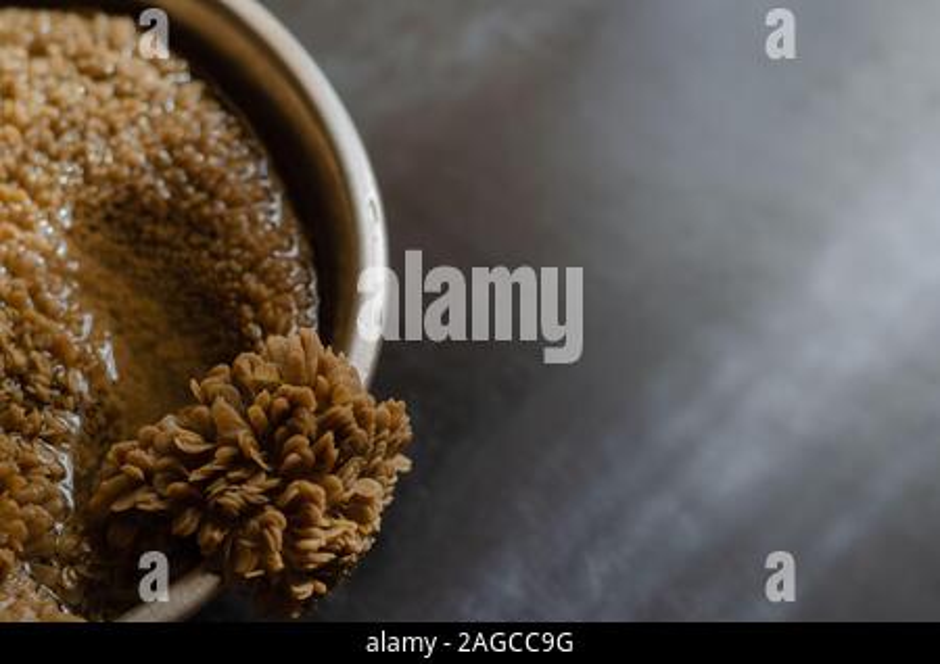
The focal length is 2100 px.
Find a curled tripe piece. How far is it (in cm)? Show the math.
Position in the image: (264, 472)
Opposite edges: (92, 518), (410, 431)
Apparent size = sqrt((410 - 92)**2 + (518 - 431)**2) = 330 px
Real size ~ 9.5 cm
Distance from the camera = focal length * real size / apparent size = 2100 * 9.5 / 330 = 60.5 cm
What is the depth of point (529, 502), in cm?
77.5
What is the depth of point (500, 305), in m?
0.801
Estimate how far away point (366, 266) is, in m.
0.670
